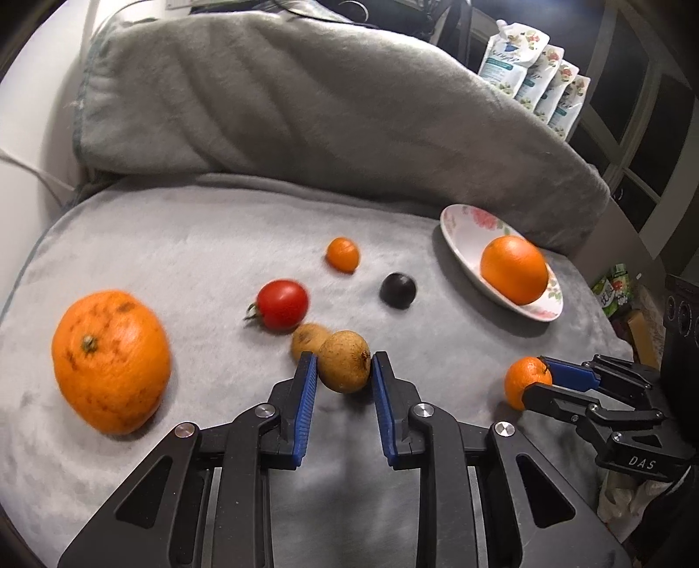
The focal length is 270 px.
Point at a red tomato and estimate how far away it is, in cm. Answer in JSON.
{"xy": [282, 304], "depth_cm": 15.3}
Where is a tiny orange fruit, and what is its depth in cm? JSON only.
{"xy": [344, 254], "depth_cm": 20.8}
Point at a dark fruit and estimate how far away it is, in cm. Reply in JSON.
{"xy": [398, 289], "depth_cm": 19.6}
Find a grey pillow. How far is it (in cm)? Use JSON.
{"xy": [306, 96], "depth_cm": 19.6}
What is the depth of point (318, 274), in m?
0.206
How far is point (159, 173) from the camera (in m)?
0.217
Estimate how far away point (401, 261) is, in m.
0.245
